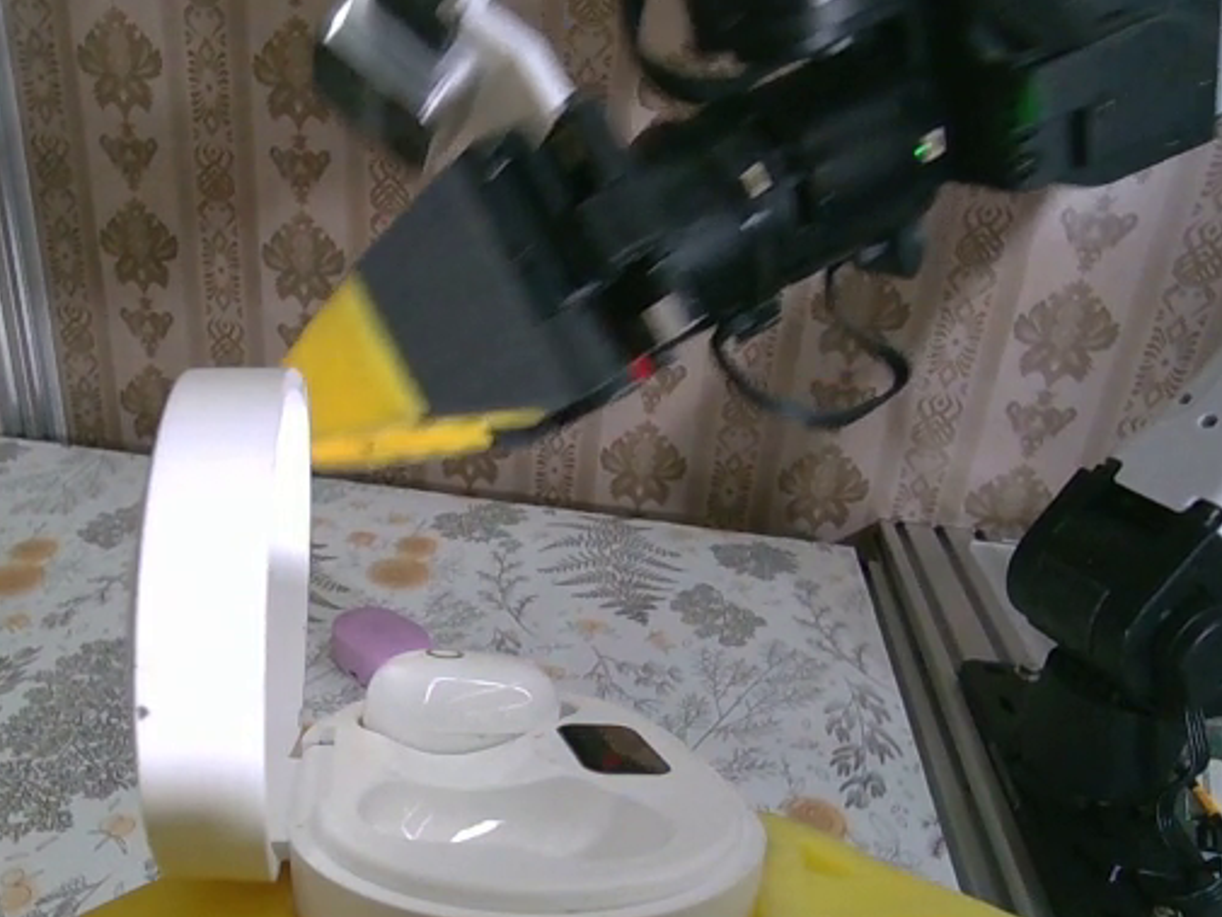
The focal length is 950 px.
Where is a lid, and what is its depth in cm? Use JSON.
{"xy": [228, 494], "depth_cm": 5.9}
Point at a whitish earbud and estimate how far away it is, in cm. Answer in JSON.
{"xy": [439, 700], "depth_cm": 9.1}
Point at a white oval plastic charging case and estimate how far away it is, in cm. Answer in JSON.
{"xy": [523, 872], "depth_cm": 6.4}
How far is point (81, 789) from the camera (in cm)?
41.6
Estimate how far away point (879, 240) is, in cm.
26.8
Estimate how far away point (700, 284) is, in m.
0.243
